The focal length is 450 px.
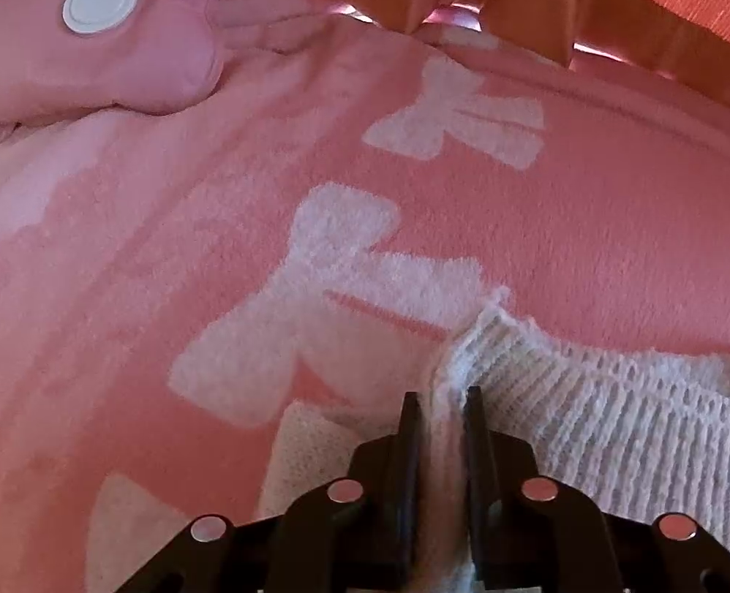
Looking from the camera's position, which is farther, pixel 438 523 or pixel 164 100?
pixel 164 100

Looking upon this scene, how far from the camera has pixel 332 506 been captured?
7.7 cm

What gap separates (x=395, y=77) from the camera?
26.4 centimetres

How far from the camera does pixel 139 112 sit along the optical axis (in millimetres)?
238

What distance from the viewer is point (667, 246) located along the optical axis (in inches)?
7.13

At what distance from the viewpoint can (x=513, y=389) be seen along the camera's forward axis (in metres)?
0.14

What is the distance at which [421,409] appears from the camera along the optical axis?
12.4cm

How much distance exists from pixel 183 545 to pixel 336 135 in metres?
0.20

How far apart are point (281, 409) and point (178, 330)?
0.168ft

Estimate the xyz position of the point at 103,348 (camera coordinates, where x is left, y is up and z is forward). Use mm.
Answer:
(102, -20, 153)

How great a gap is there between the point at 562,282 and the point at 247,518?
144 mm

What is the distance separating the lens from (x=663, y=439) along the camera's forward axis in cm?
12.3

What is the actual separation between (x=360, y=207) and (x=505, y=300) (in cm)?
7.4

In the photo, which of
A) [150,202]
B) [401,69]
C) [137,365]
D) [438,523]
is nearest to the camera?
[438,523]

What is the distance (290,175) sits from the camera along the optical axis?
20.7 cm

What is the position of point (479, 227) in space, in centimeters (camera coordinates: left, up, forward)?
(-4.9, 3.0, 18.8)

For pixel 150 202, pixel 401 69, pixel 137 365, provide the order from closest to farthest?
pixel 137 365 < pixel 150 202 < pixel 401 69

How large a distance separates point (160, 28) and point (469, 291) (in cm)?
23.4

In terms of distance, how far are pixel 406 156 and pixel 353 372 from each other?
4.65 inches

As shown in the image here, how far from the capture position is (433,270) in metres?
0.17

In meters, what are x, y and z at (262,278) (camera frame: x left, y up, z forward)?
(0.040, 0.007, 0.172)

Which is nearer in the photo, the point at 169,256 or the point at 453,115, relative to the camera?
the point at 169,256

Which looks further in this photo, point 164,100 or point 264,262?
point 164,100
